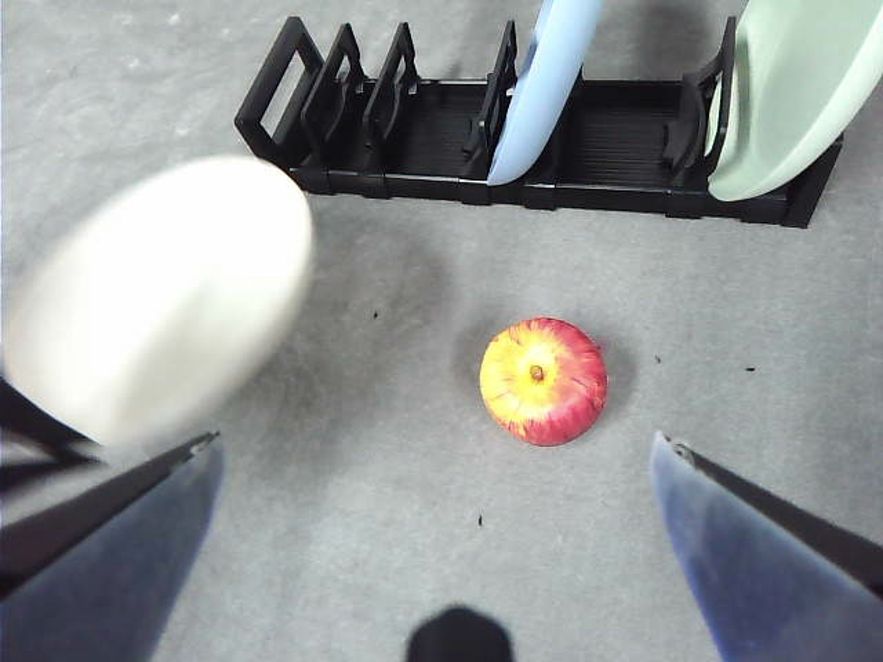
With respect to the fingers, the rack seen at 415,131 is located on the left.
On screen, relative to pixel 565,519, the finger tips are higher.
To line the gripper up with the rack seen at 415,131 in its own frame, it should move 2.9 cm left and 3.8 cm up.
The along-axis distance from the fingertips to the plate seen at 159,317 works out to 21.4 cm.
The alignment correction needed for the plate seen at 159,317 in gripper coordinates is 16.4 cm left and 4.8 cm down.
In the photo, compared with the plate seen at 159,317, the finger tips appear lower.
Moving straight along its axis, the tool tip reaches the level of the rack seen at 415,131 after 42.8 cm.
